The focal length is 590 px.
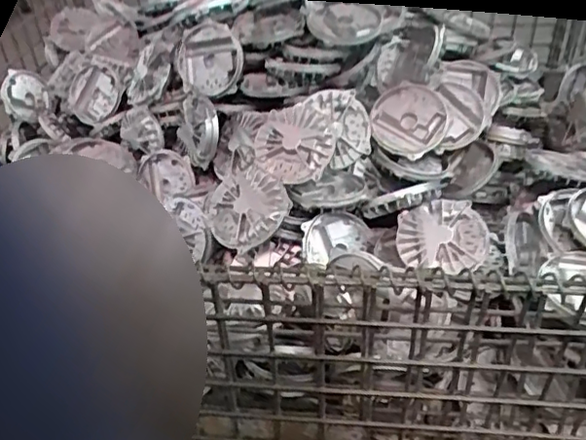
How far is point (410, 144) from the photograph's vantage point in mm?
893

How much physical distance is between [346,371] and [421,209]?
22.1cm

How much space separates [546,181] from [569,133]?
0.485 ft

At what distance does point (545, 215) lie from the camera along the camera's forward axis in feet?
2.473

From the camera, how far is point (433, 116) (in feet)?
2.899

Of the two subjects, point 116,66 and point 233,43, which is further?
point 116,66

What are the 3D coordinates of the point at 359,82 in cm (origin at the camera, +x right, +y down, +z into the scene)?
(11.4, -23.4, 100.9)

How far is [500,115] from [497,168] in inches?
7.64

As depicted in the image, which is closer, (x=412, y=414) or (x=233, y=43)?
(x=412, y=414)

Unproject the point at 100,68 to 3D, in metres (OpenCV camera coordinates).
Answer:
(-0.398, -0.313, 1.225)

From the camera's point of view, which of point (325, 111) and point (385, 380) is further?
point (325, 111)

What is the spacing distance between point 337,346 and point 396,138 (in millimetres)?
386

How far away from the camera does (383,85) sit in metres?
1.019

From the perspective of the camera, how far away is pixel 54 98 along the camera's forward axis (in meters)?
1.288

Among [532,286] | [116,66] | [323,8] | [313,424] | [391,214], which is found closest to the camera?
[532,286]

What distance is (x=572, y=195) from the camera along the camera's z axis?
0.756 metres

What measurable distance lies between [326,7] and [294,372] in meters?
0.634

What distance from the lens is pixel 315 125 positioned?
82.4cm

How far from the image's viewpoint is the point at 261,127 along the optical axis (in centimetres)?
87.6

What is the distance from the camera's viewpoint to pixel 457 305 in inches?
22.46

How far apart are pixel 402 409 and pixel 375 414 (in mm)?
34

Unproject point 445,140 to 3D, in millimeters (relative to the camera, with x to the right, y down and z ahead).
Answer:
(228, -119, 885)

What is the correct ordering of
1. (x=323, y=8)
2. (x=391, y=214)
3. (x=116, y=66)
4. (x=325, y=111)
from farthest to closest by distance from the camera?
(x=116, y=66) → (x=323, y=8) → (x=325, y=111) → (x=391, y=214)
